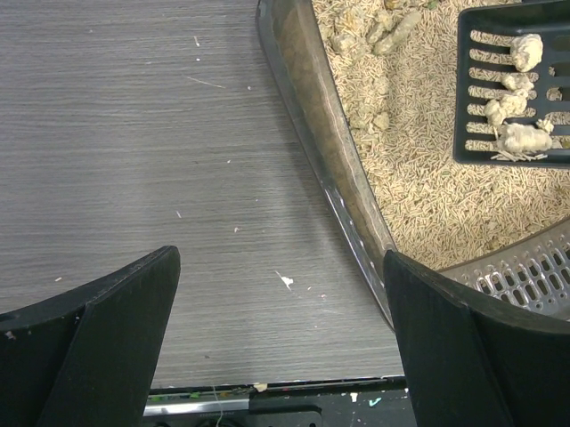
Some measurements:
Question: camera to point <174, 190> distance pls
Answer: 33.0 centimetres

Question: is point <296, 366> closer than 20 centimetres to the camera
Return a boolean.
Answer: false

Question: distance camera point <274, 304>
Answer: 33.4 centimetres

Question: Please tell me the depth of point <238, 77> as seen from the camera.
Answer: 33.1 centimetres

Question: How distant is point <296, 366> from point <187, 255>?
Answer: 15.0 centimetres

